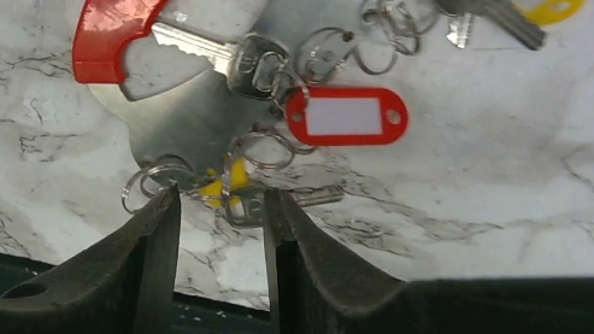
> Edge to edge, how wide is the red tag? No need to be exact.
Somewhere near 2 cm.
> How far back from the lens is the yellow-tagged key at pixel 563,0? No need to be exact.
Estimated at 16 cm.
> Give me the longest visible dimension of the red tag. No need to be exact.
It measures roughly 5 cm.
